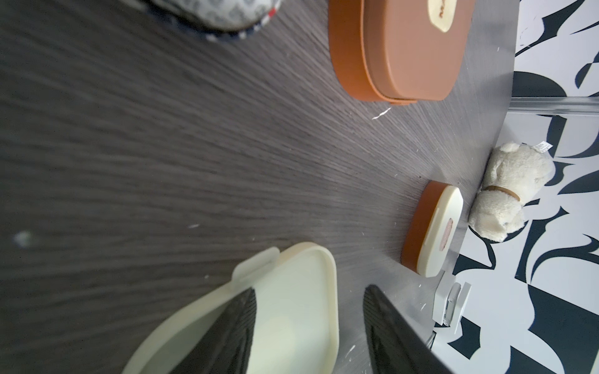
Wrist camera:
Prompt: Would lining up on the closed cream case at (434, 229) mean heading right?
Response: Yes

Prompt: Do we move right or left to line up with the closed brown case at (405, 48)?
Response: Right

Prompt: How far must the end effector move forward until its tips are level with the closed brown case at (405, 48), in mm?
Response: Approximately 42 mm

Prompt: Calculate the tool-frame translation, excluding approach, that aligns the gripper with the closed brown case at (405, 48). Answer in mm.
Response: 43 mm right, then 95 mm up

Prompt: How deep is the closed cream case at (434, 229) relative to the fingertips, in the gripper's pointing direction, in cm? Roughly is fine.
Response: Approximately 12 cm

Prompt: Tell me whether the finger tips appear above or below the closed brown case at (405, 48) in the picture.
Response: Below

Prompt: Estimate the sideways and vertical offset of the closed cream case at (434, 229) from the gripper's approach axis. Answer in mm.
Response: 141 mm right, then 59 mm down

